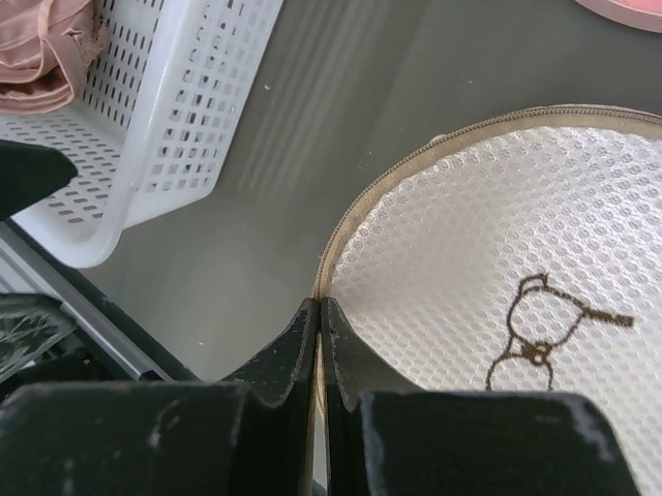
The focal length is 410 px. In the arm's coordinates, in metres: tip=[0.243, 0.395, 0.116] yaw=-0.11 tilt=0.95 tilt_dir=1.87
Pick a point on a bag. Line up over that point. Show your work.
Bag: pixel (52, 40)
Spot straight below the gripper: (406, 281)
Offset right in the picture ~ -0.248 m
Offset up in the picture ~ 0.168 m
Picture right, in the arm's axes = (cos(yaw), sin(yaw)) = (cos(-0.11), sin(-0.11)) = (0.994, -0.110)
Picture up, in the arm's axes = (-sin(yaw), cos(yaw)) = (0.110, 0.994)
Move = offset right * picture right + offset up * picture up = -0.248 * (0.994, -0.110) + 0.168 * (0.110, 0.994) = (-0.228, 0.194) m
Target = tip + move = (0.243, 0.395) + (-0.228, 0.194) = (0.015, 0.589) m
Distance to move = sqrt((-0.228)**2 + 0.194**2) = 0.299 m
Lined up before the move (within 0.02 m)? 0.299 >= 0.02, so no
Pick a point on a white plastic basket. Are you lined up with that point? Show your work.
White plastic basket: pixel (146, 136)
Spot straight below the gripper: (406, 281)
Offset right in the picture ~ -0.087 m
Offset up in the picture ~ 0.070 m
Picture right, in the arm's axes = (cos(yaw), sin(yaw)) = (cos(-0.11), sin(-0.11)) = (0.994, -0.110)
Picture up, in the arm's axes = (-sin(yaw), cos(yaw)) = (0.110, 0.994)
Move = offset right * picture right + offset up * picture up = -0.087 * (0.994, -0.110) + 0.070 * (0.110, 0.994) = (-0.079, 0.079) m
Target = tip + move = (0.243, 0.395) + (-0.079, 0.079) = (0.164, 0.474) m
Distance to move = sqrt((-0.079)**2 + 0.079**2) = 0.112 m
Lined up (within 0.02 m)? 0.112 >= 0.02, so no
